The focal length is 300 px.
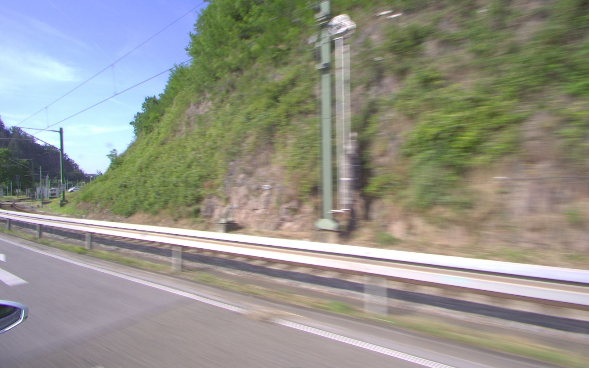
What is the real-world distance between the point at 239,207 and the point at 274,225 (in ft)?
8.42

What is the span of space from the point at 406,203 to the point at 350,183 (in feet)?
5.89

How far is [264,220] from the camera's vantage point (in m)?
12.4

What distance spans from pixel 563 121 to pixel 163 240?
1001 cm

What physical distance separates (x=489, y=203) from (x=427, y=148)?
2.24 m

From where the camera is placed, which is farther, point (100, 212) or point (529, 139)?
point (100, 212)

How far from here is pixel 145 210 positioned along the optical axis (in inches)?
701

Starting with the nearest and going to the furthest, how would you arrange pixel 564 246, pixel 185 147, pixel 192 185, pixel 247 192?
pixel 564 246 < pixel 247 192 < pixel 192 185 < pixel 185 147

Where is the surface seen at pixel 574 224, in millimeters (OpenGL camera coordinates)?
(6595, -781, -7109)

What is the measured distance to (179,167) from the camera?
59.6 feet

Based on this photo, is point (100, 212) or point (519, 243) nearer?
point (519, 243)

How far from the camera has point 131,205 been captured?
19.0 m

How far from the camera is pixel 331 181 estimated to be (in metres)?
10.1

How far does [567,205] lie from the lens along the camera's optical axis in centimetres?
751

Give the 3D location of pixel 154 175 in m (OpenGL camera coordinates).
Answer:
(-9.28, 0.92, -19.93)

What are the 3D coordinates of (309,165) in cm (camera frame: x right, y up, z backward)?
(56, 89, -1152)

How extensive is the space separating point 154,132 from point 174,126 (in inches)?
291

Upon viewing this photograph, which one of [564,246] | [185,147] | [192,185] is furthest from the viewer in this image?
[185,147]

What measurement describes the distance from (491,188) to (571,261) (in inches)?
91.5

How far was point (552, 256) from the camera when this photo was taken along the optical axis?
7.07 m

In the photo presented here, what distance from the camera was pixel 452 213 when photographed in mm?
8451

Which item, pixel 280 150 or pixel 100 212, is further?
pixel 100 212

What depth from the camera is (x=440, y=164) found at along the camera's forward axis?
849cm
